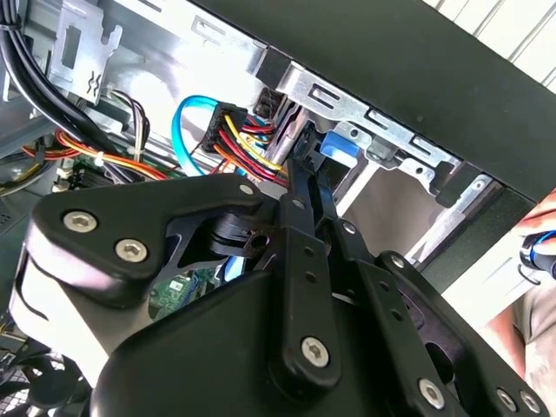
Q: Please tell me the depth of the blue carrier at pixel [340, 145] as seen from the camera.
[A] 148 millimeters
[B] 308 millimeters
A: [A] 148 millimeters
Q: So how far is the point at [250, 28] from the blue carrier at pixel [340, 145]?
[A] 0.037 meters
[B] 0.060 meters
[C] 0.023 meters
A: [B] 0.060 meters
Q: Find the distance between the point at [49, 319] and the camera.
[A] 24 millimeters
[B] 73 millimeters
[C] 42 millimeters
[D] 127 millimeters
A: [B] 73 millimeters
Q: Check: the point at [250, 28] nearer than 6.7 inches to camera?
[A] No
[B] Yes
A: [B] Yes
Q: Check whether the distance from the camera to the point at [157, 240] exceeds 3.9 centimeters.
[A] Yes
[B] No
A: [A] Yes
